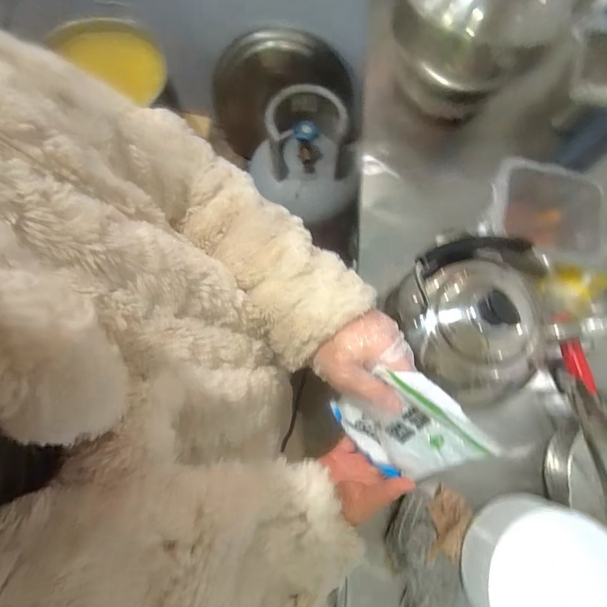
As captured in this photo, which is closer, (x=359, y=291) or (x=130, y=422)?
(x=130, y=422)

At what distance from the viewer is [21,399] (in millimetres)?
93

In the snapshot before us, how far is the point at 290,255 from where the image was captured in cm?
32.1

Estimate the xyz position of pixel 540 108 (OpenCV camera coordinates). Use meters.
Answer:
(0.446, -0.368, 0.701)

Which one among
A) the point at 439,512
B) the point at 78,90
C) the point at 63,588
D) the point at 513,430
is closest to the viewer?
the point at 63,588

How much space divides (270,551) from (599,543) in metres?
0.46

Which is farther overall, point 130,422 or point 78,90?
point 78,90

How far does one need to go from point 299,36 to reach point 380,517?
137.5cm

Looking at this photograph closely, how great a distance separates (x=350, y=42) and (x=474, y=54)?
786mm

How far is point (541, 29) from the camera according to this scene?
54.7cm

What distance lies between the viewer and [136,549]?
13.6cm

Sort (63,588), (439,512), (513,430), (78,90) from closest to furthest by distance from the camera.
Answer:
(63,588) → (78,90) → (439,512) → (513,430)

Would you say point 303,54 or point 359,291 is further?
point 303,54

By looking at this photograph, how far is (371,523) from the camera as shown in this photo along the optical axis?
1.878 ft

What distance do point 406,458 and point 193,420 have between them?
0.745ft

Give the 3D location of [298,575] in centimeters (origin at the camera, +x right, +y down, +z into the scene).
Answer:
(-0.2, 13.0, 17.8)

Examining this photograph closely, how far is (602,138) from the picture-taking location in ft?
2.09

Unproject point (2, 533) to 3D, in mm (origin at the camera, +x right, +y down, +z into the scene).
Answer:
(-104, 79, 128)

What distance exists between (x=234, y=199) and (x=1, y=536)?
10.92 inches

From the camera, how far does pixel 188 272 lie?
237 mm

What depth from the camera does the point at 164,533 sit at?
0.464ft

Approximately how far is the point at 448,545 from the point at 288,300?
405 millimetres

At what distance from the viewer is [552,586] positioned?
0.43 meters
